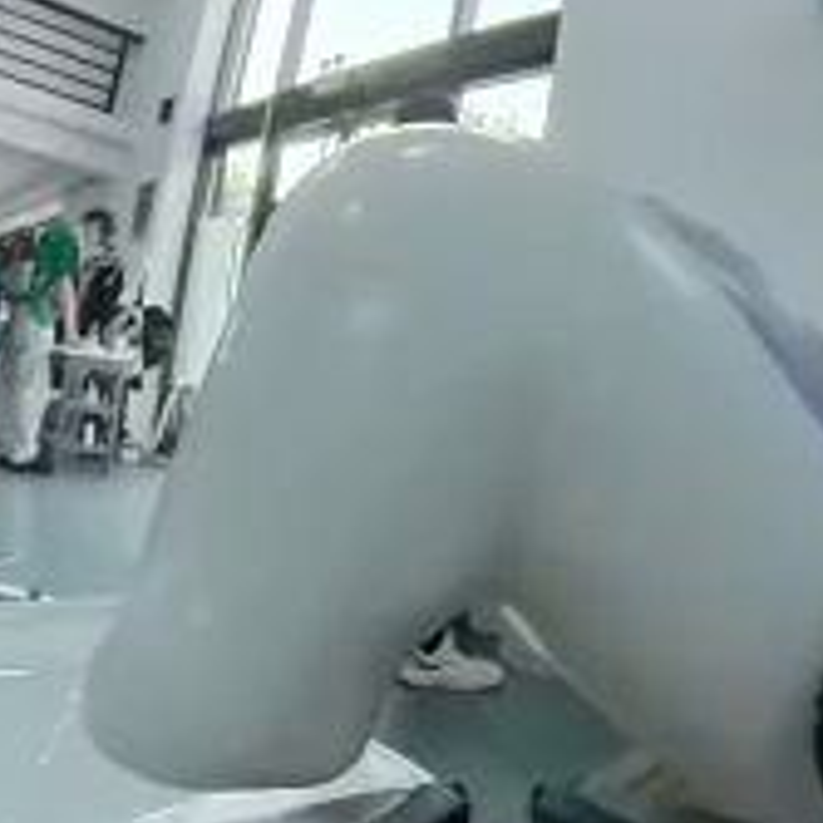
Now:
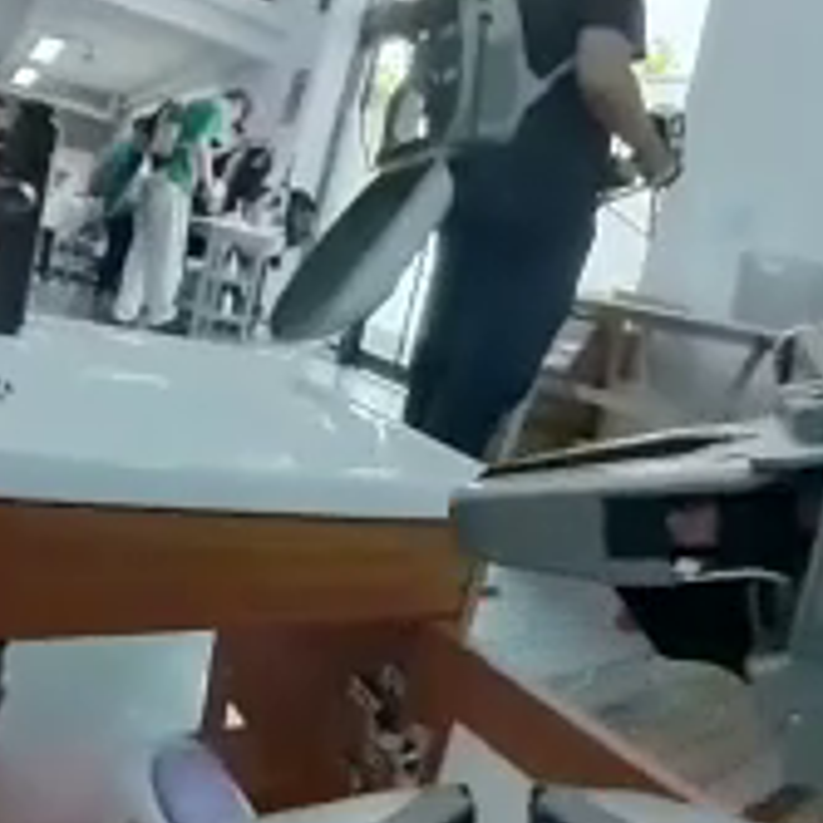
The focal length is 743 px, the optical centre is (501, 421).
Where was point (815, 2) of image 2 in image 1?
[653, 88]
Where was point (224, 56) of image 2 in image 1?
[66, 173]
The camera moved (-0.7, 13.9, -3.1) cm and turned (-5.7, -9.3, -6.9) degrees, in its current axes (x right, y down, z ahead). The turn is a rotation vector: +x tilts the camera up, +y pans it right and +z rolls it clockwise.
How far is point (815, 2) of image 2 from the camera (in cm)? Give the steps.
Same point in image 1: (653, 88)
Lens distortion: too large to triangulate
Depth ≈ 252.1 cm
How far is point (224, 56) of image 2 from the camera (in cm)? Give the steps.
Same point in image 1: (66, 173)
Lens distortion: too large to triangulate
Depth ≈ 596.8 cm
